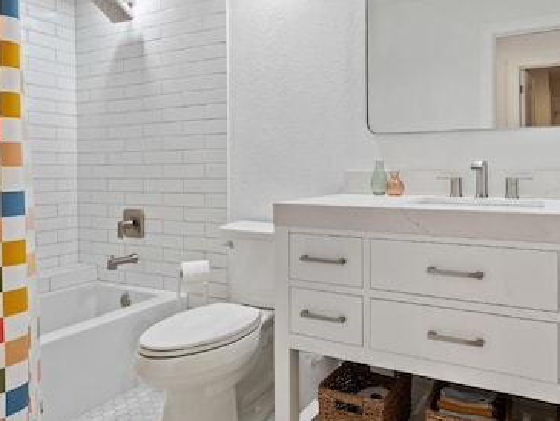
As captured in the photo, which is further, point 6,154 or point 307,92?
point 307,92

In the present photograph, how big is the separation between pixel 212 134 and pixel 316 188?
720mm

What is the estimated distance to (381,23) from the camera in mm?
1835

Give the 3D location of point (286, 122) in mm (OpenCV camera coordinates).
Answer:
(43, -446, 2169)

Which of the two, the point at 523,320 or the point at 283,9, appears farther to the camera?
the point at 283,9

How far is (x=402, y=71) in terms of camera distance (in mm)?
1797

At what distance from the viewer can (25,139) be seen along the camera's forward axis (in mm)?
1354

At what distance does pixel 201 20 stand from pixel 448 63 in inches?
56.4

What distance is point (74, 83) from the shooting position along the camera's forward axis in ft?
10.1

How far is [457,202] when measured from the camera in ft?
5.08

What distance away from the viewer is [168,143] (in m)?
2.66

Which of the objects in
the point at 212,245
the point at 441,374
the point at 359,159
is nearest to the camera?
the point at 441,374

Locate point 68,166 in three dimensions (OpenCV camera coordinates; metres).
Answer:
(-1.33, -0.30, 3.10)

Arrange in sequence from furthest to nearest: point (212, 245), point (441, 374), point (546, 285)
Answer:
1. point (212, 245)
2. point (441, 374)
3. point (546, 285)

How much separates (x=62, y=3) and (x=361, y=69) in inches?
84.4

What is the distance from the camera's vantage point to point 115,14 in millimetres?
2597

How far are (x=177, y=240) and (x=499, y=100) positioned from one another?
74.7 inches

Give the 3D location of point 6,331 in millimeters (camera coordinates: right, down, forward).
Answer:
(-687, 304, 1308)

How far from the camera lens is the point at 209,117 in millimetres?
2460

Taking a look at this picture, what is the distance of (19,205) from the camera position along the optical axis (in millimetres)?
1314

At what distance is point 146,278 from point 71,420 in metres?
0.82

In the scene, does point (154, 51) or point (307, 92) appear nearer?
point (307, 92)

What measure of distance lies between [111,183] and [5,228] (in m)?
1.71
